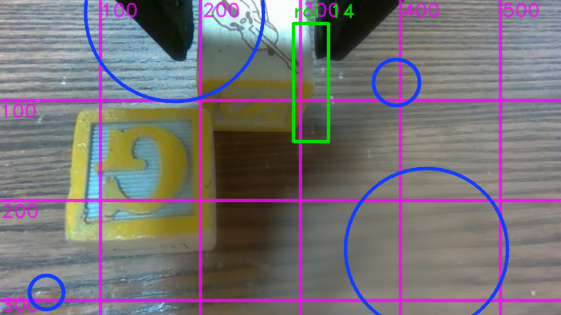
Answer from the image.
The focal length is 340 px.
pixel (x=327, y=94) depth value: 12 cm
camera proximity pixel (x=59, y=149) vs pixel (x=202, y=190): pixel (x=202, y=190)
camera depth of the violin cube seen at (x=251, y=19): 9 cm
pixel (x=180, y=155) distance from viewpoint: 7 cm
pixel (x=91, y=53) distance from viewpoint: 11 cm
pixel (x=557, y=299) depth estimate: 11 cm
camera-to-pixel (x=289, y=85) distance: 9 cm
